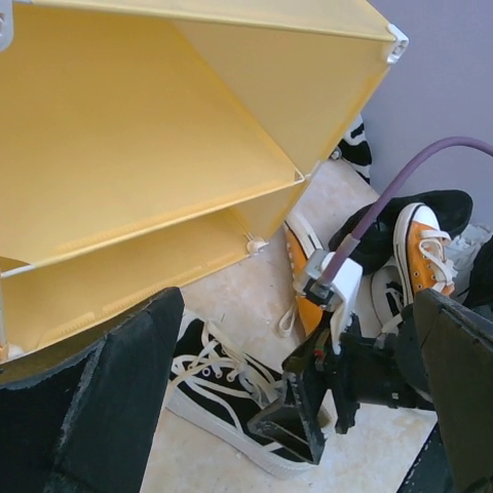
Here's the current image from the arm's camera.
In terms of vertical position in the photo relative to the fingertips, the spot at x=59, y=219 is further up.
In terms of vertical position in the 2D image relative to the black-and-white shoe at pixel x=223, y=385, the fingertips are further up.
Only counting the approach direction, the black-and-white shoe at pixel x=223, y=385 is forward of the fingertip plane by 8 centimetres.
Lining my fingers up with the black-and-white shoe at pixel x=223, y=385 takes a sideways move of 8 centimetres left.
